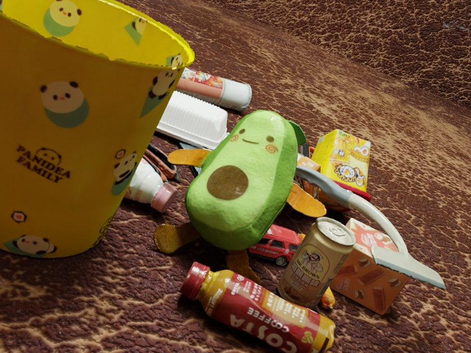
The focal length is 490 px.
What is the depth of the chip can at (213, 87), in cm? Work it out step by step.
Opposite edges: (179, 80), (250, 99)
Physical size across the view ≈ 17.8 cm
Size in pixels = √((250 − 179)² + (99 − 80)²) = 73 px
Distance from the camera = focal length × physical size / size in pixels = 490 × 17.8 / 73 = 119.5 cm
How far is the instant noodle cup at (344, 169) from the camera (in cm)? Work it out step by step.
Opposite edges: (341, 130), (341, 211)
Physical size across the view ≈ 15.0 cm
Size in pixels = 211 − 130 = 81 px
Distance from the camera = focal length × physical size / size in pixels = 490 × 15.0 / 81 = 90.7 cm
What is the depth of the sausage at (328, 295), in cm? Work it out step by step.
Opposite edges: (305, 235), (326, 309)
Physical size across the view ≈ 11.3 cm
Size in pixels = √((326 − 305)² + (309 − 235)²) = 77 px
Distance from the camera = focal length × physical size / size in pixels = 490 × 11.3 / 77 = 71.9 cm
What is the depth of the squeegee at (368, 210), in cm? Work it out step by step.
Opposite edges: (296, 167), (445, 288)
Physical size across the view ≈ 26.2 cm
Size in pixels = √((445 − 296)² + (288 − 167)²) = 192 px
Distance from the camera = focal length × physical size / size in pixels = 490 × 26.2 / 192 = 66.9 cm
